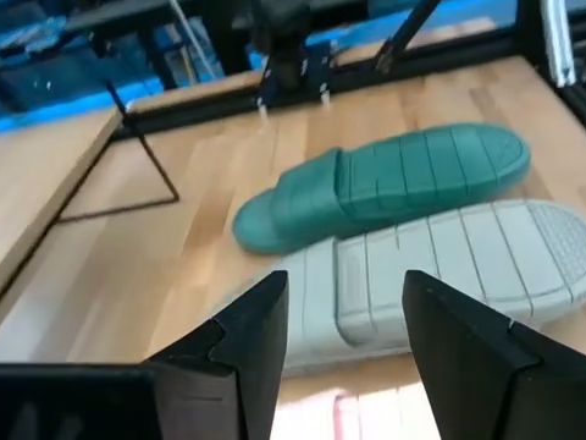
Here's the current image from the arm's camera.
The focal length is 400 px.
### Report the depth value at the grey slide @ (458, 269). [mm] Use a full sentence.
The depth of the grey slide @ (458, 269) is 284 mm.

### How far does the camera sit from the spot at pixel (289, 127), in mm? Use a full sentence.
The depth of the spot at pixel (289, 127) is 630 mm.

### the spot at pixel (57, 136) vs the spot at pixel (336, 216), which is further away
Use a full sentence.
When the spot at pixel (57, 136) and the spot at pixel (336, 216) are compared by camera distance, the farther is the spot at pixel (57, 136).

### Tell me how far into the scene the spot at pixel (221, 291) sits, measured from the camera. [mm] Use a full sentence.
Relative to the camera, the spot at pixel (221, 291) sits at a depth of 418 mm.

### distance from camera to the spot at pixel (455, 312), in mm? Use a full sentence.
The estimated depth of the spot at pixel (455, 312) from the camera is 79 mm.

